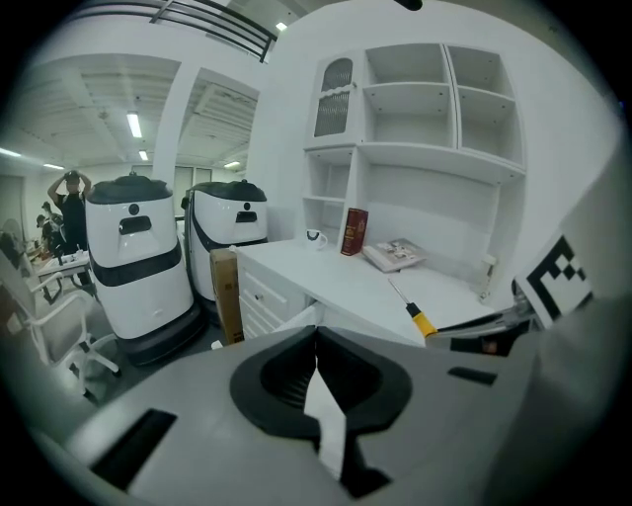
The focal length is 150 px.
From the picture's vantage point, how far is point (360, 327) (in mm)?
371

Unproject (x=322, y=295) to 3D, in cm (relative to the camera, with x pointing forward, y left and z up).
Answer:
(35.7, -1.9, -11.0)

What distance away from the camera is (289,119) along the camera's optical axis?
108.9 cm

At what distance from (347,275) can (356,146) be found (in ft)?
1.852

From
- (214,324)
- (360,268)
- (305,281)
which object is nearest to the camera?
(305,281)

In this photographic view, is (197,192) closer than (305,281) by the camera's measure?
No

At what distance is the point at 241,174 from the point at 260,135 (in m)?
4.608

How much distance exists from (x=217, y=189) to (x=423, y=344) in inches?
47.64

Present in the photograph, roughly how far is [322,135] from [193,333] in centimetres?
151.2

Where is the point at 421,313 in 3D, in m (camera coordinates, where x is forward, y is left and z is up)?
(0.169, -0.145, -0.085)

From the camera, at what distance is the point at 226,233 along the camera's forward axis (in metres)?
0.918

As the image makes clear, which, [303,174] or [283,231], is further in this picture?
[283,231]

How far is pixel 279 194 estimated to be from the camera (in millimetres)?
1308

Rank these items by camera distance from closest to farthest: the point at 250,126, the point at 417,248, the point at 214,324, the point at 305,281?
1. the point at 305,281
2. the point at 417,248
3. the point at 214,324
4. the point at 250,126

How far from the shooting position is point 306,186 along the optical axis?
808 mm

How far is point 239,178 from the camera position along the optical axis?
512.5 cm

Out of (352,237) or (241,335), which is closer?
(352,237)

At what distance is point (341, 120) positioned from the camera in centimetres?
57.9

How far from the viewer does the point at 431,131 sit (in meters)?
0.536

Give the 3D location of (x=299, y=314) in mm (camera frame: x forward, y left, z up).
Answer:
(356, 37, -159)

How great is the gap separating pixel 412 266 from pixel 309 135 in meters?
0.876

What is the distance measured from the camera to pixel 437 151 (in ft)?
1.335

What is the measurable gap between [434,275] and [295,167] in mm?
1216
